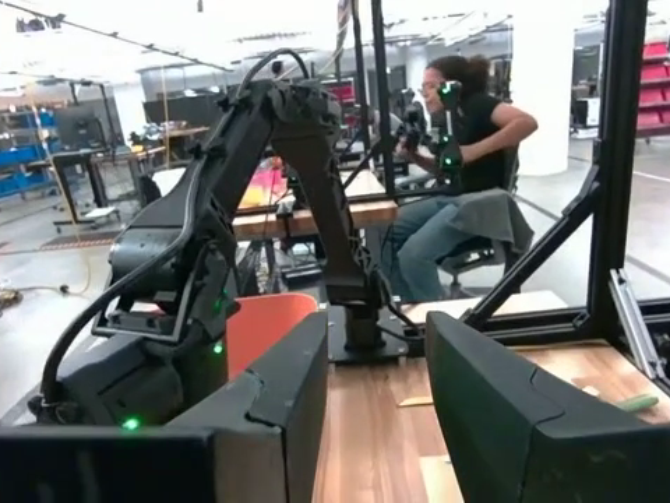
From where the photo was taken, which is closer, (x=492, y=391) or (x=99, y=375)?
(x=492, y=391)

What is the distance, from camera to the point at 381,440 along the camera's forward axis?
529mm

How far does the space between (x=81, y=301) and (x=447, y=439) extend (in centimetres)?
387.3

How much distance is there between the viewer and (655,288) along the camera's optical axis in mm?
2462

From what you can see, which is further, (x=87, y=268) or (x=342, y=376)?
(x=87, y=268)

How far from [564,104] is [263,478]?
18.201 ft

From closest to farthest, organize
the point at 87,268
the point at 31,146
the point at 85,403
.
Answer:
1. the point at 85,403
2. the point at 87,268
3. the point at 31,146

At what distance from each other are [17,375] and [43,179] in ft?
12.351

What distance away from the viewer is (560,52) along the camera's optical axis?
4.624 metres

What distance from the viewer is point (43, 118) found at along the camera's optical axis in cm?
499.1

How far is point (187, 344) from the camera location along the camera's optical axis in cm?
31.2

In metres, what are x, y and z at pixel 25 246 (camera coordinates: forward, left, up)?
(4.983, 3.414, 0.053)

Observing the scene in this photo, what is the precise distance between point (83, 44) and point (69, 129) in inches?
35.87

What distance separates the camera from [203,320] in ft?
1.038

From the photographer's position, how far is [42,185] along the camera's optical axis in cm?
544.2

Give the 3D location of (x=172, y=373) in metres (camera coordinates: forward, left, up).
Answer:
(0.306, 0.110, -0.083)

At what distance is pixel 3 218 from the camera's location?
5.514 m

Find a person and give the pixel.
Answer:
(468, 154)
